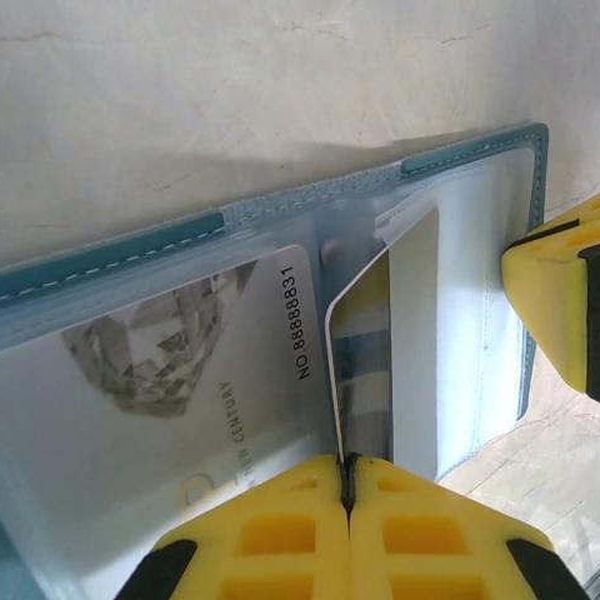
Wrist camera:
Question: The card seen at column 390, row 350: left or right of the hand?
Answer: Right, as far as I can tell.

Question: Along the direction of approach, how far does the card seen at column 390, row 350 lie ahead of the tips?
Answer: 35 mm or so.

